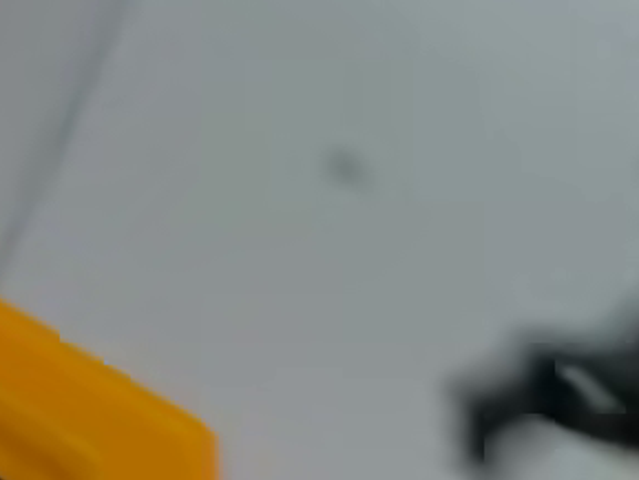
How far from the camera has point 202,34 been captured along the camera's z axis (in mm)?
956

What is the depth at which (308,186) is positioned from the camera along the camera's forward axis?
0.941m

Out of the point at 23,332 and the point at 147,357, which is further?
the point at 147,357

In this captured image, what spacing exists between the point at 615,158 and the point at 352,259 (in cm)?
18.5

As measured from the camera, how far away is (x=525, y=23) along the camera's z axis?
922mm

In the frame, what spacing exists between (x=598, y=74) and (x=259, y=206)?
24.3 centimetres

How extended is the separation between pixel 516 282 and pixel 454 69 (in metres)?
0.149

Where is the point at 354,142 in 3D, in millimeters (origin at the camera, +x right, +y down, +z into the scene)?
(25, -67, 936)

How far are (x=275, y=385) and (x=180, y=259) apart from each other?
111mm

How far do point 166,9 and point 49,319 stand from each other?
0.788 feet

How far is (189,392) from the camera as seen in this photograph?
0.949 meters

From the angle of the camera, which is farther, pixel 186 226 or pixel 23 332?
pixel 186 226

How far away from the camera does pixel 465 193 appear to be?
92.4 centimetres

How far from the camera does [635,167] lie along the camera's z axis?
0.909m

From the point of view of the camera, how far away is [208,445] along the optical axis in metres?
0.627

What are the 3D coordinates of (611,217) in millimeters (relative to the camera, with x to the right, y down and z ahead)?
(190, -15, 910)

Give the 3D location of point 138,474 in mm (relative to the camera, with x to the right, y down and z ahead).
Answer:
(-85, 110, 632)

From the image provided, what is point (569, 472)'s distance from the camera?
8.820 feet

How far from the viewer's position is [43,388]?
647 mm

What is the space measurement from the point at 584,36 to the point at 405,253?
18.7 cm
